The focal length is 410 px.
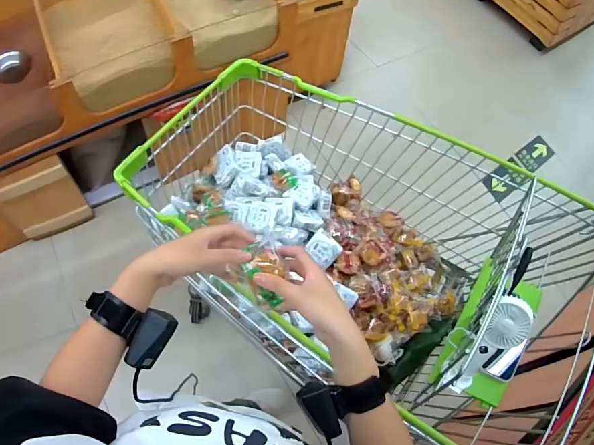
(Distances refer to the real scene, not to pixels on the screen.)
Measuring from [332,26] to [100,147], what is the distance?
41.08 inches

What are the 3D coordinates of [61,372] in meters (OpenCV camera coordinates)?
(-0.232, 0.168, 0.356)

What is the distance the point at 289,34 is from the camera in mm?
1271

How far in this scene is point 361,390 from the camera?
413 millimetres

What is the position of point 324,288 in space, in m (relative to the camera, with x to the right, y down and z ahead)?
(0.031, 0.071, 0.439)

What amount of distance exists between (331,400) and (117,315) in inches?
9.68

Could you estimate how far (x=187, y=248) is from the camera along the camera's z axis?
0.430 meters

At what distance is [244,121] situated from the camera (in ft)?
5.870

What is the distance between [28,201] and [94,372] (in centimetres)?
110.8

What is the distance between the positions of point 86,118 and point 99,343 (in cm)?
94.3

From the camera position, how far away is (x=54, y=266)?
4.498ft

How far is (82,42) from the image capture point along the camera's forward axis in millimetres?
1045

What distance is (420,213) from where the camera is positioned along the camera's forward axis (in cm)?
94.8

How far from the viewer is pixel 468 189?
2.672ft

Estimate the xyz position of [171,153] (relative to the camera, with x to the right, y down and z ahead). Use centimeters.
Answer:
(-39.8, -21.6, 124.9)

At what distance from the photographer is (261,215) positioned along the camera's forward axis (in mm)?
829

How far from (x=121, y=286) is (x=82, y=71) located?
88.4 cm
